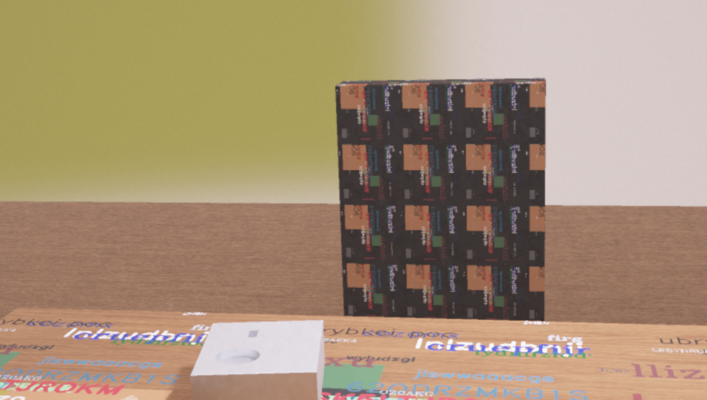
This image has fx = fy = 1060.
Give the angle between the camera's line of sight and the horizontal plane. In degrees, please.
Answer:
Roughly 13 deg
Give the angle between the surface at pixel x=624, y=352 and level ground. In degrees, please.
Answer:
Roughly 0 deg
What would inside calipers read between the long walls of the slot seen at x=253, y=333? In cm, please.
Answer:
Roughly 0.7 centimeters
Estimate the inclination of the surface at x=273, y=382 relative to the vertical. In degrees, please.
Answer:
Roughly 0 deg
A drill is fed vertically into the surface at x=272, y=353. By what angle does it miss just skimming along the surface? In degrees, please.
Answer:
Roughly 90 deg
